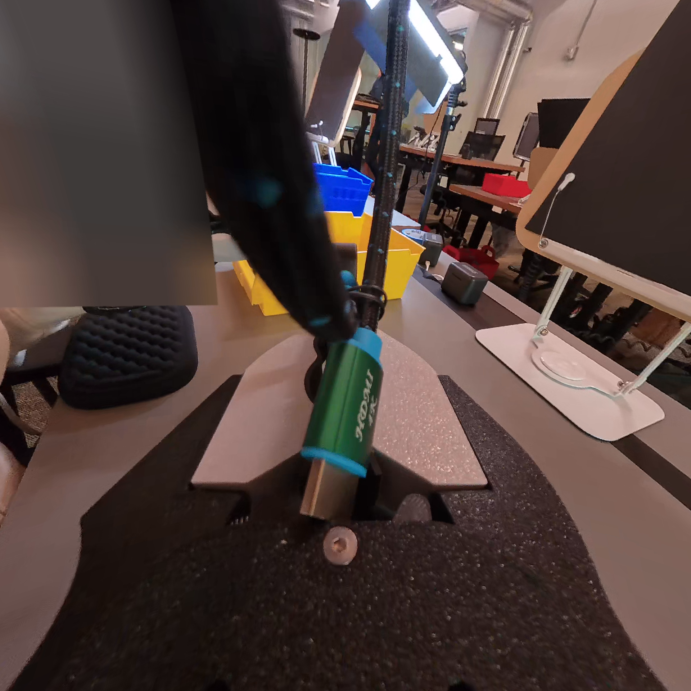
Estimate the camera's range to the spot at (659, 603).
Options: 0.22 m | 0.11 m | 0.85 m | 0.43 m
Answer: 0.22 m
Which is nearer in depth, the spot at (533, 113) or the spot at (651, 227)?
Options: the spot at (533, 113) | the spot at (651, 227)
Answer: the spot at (651, 227)
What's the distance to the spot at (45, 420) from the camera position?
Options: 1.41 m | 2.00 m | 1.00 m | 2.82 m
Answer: 1.00 m
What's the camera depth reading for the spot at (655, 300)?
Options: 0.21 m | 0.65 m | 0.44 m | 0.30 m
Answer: 0.30 m
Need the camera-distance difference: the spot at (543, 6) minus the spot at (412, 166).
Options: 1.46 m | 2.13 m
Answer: 1.46 m
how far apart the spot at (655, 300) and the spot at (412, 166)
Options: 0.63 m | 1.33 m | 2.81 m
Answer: 2.81 m
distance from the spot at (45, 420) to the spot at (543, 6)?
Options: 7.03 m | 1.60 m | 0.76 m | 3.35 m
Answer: 7.03 m
